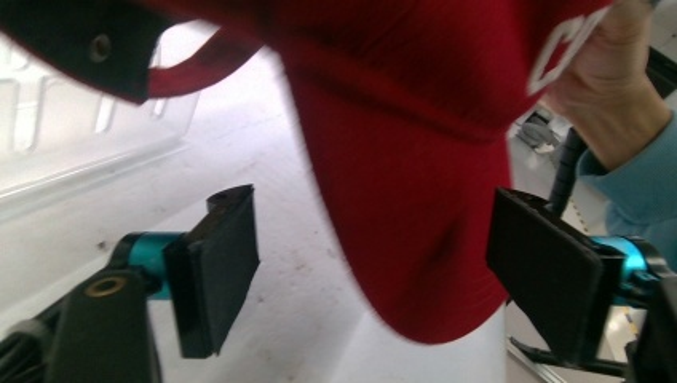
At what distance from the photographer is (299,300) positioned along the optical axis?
220 millimetres

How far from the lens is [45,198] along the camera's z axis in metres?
0.184

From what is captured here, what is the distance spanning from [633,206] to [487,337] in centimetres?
14.7

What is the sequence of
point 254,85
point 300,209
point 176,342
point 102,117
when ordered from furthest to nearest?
point 254,85, point 300,209, point 102,117, point 176,342

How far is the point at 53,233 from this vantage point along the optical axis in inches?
6.80

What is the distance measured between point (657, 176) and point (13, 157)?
14.41 inches

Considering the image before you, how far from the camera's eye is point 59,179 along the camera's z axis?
0.196m

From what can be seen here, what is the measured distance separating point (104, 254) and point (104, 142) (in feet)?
0.246

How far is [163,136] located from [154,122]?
1.6 cm

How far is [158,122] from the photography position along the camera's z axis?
0.251 meters

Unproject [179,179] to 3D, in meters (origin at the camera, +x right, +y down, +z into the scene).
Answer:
(-0.112, -0.008, 0.243)

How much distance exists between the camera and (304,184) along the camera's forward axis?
315mm

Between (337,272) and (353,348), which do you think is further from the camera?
(337,272)

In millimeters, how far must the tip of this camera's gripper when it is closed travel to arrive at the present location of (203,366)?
118

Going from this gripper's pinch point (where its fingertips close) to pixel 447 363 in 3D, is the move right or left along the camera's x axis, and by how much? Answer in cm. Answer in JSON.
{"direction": "right", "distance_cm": 6.8}

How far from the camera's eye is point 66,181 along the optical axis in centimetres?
19.7

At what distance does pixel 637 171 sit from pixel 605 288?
0.216 metres

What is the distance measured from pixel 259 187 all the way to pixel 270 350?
0.431ft

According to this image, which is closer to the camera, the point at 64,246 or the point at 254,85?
the point at 64,246

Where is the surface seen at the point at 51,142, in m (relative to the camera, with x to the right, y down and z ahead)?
(-0.150, -0.026, 0.180)

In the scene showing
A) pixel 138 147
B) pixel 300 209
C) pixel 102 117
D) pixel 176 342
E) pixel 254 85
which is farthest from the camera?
pixel 254 85

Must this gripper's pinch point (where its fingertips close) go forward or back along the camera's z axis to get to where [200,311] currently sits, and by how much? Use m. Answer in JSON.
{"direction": "back", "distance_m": 0.046}

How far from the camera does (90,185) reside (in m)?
0.203

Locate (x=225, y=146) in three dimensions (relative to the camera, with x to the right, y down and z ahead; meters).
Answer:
(-0.096, -0.039, 0.296)

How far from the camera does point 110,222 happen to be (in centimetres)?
19.3

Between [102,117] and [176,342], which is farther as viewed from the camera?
[102,117]

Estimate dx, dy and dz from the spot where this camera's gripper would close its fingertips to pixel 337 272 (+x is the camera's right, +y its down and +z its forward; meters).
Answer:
(-0.010, 0.052, 0.142)
